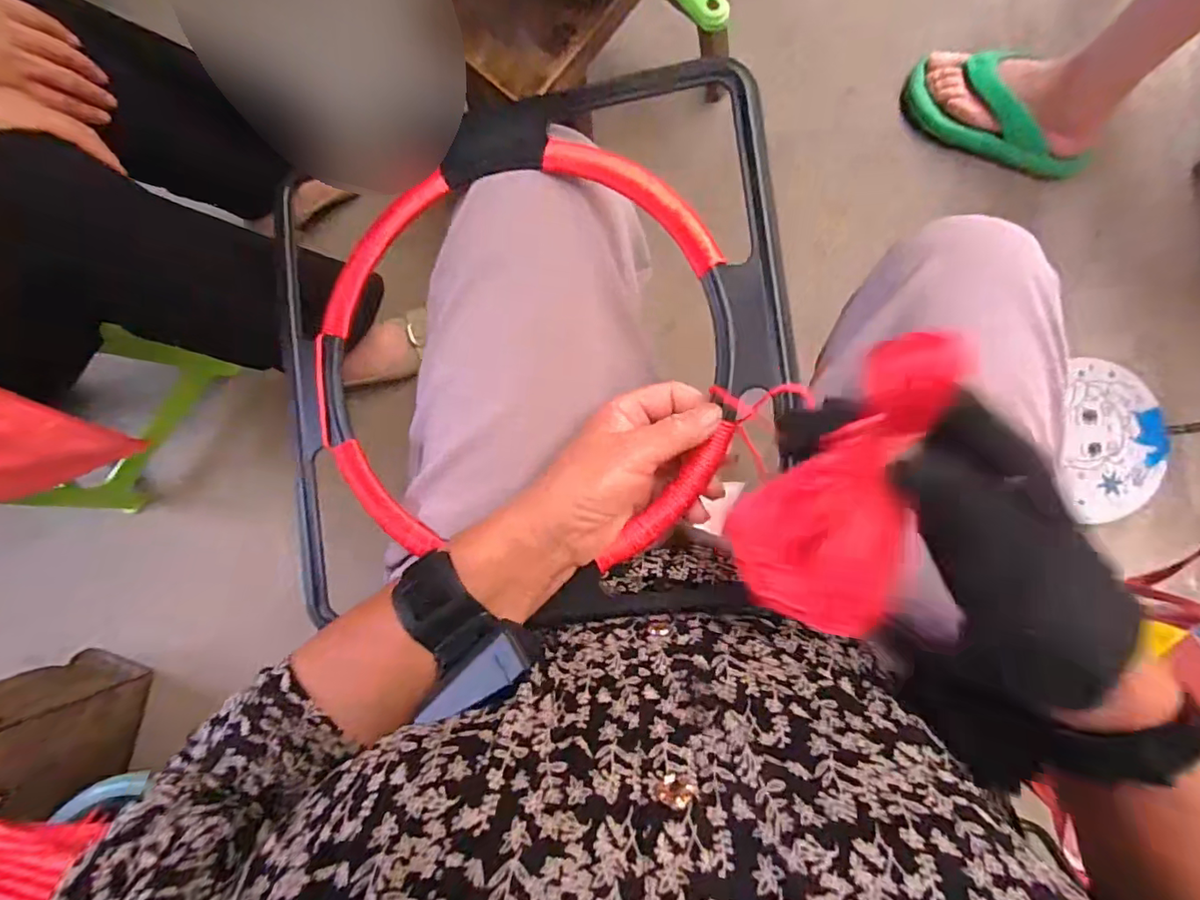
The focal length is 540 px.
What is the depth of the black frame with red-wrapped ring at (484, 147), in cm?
33.4
